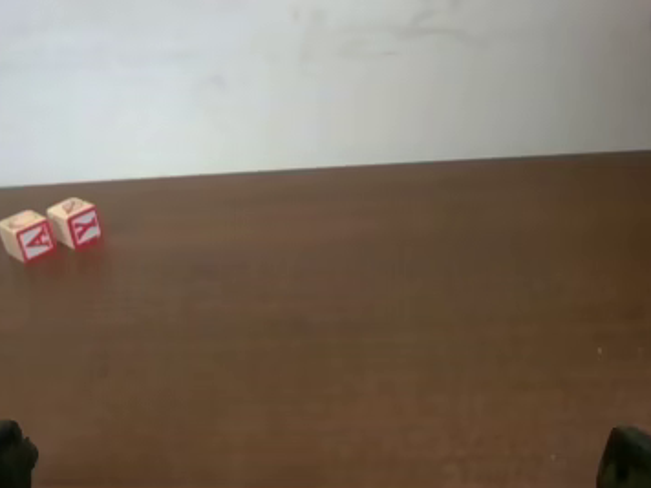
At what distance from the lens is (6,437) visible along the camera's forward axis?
0.088 meters

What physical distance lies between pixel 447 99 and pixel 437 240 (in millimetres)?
181

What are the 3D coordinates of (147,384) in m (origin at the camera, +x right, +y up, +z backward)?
(-0.107, -0.085, -0.355)

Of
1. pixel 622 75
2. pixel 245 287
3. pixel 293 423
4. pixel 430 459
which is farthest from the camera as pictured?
pixel 622 75

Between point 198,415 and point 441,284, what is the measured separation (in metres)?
0.197

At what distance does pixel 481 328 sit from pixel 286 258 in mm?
164

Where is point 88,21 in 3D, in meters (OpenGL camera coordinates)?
(-0.222, 0.209, -0.545)

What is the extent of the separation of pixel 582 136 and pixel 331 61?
272mm

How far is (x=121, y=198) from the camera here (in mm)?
588

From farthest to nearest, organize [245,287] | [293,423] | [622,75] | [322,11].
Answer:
[622,75], [322,11], [245,287], [293,423]

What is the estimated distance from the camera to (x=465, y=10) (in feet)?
1.809

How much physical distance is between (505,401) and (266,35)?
0.396 metres

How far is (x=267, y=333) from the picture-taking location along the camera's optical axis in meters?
0.392

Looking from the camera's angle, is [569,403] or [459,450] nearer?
[459,450]

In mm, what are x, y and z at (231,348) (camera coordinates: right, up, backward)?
(-60, -67, -380)

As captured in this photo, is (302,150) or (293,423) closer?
(293,423)

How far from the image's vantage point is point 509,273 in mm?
441

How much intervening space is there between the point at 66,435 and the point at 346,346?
17.0 cm

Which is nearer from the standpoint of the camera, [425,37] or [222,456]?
[222,456]

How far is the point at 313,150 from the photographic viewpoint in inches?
24.40

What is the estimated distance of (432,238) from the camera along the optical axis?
49.0 centimetres

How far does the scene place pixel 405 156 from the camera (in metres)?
0.625

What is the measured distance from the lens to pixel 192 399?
1.125 ft
